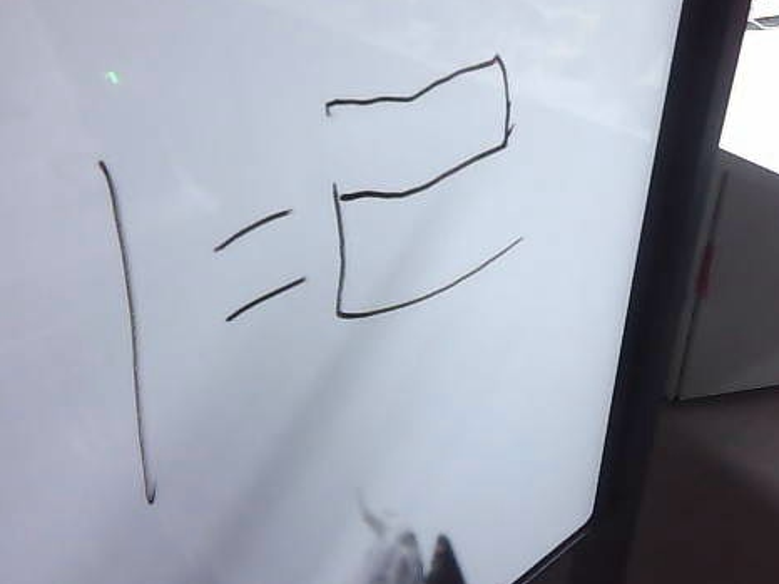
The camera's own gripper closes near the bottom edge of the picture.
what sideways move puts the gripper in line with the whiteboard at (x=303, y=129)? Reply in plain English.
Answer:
About 53 millimeters to the left, I think.
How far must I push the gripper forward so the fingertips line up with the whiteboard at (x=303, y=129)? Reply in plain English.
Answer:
Around 167 millimeters to go.
